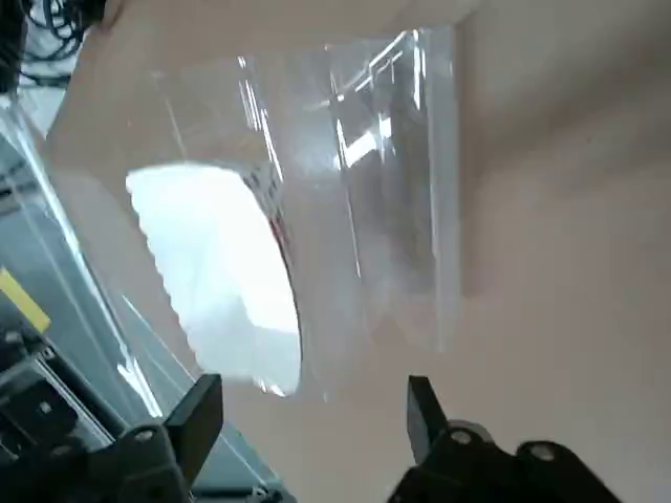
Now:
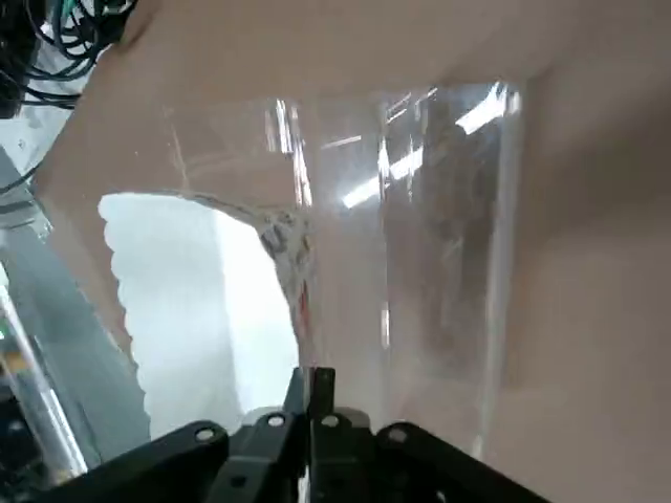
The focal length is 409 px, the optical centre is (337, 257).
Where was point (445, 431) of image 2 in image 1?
[430, 342]
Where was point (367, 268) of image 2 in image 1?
[348, 206]
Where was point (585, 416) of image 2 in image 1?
[543, 312]
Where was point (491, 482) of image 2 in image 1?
on the gripper
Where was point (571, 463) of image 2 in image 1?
[536, 354]
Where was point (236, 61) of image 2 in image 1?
[213, 30]
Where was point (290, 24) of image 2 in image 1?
out of view
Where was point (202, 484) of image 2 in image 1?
on the gripper
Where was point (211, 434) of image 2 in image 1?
on the gripper
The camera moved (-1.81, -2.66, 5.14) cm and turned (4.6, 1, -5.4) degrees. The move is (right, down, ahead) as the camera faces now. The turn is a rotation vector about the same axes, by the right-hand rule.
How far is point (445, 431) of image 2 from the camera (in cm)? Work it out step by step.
Match in image 1: (430, 342)
Lens distortion: small
Without the rotation = (430, 342) rotated by (-4.6, -1, 5.4) degrees = (414, 385)
Parallax in y = 385 - 431 = -46 px
Pixels from centre = 385 - 257 = 128 px
Depth = (focal length * move down - pixels from centre * move ahead) / parallax = (409 * (-2.66) - 128 * 5.14) / (-46) = (-1087.94 - 657.92) / (-46) = -1745.86 / (-46) = 38.0 cm
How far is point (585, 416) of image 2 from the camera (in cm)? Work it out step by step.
Match in image 1: (543, 312)
Lens distortion: small
Without the rotation = (543, 312) rotated by (-4.6, -1, 5.4) degrees = (530, 364)
Parallax in x = 530 - 585 = -55 px
Pixels from centre = 530 - 337 = 193 px
Depth = (focal length * move right - pixels from centre * move ahead) / parallax = (409 * (-1.81) - 193 * 5.14) / (-55) = (-740.29 - 992.02) / (-55) = -1732.31 / (-55) = 31.5 cm
